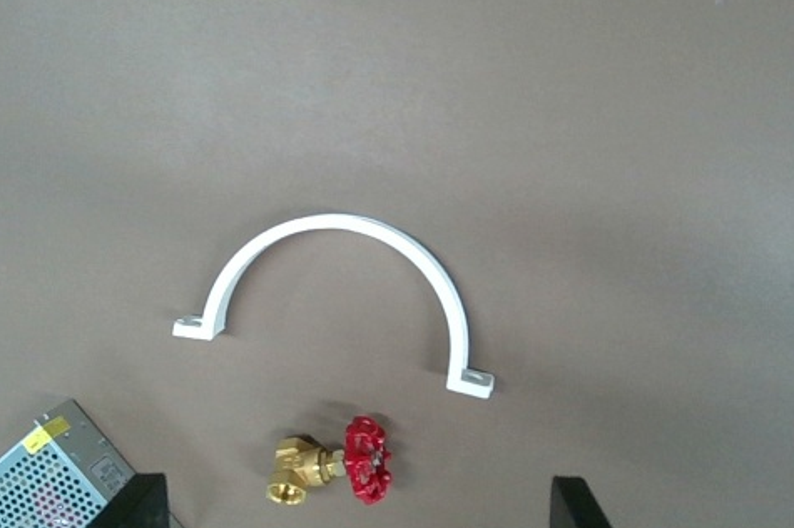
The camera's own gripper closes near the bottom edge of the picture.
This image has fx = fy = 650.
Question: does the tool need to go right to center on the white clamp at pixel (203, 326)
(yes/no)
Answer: no

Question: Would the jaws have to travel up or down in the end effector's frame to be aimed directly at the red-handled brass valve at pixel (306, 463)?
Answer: It's down in the gripper's frame.

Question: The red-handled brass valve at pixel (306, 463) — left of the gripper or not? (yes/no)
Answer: yes

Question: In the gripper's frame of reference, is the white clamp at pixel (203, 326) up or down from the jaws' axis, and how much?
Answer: Should be 0.005 m up.

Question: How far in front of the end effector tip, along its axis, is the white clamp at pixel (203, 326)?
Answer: Something like 0.234 m.

